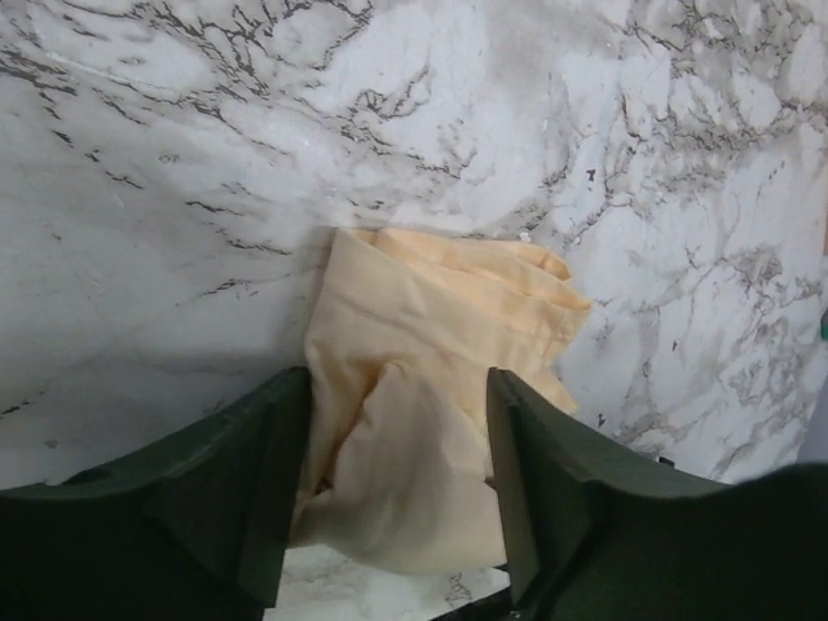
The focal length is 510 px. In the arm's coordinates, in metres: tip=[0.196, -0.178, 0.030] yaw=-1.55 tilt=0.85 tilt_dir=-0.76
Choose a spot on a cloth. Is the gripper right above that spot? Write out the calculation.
Cloth: at (418, 311)
Where the gripper would land: (395, 381)
Gap right in the image: about 0.012 m
Gap up in the image: about 0.019 m
Image right, in the arm's axes = (cos(yaw), sin(yaw)) = (cos(-1.55), sin(-1.55)) = (0.021, -1.000)
Image up, in the arm's axes = (-sin(yaw), cos(yaw)) = (1.000, 0.021)
Move = gap right * image right + gap up * image up = 0.012 * (0.021, -1.000) + 0.019 * (1.000, 0.021) = (0.019, -0.012) m
Goal = tip + move = (0.196, -0.178) + (0.019, -0.012) = (0.215, -0.190) m
Distance to move = sqrt(0.019^2 + (-0.012)^2) = 0.022 m
Lined up (within 0.02 m)? 0.022 >= 0.02, so no
